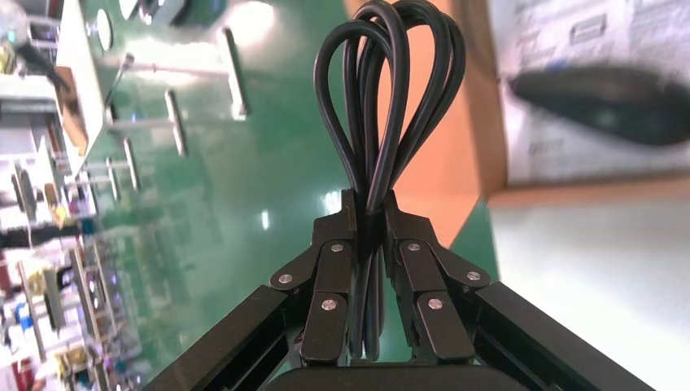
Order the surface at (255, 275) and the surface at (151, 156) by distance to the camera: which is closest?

The surface at (255, 275), it seems.

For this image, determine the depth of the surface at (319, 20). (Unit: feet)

It's about 4.6 ft away.

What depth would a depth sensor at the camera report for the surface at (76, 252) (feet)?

15.7 ft or so.

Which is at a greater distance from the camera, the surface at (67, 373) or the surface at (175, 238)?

The surface at (67, 373), I'd say.

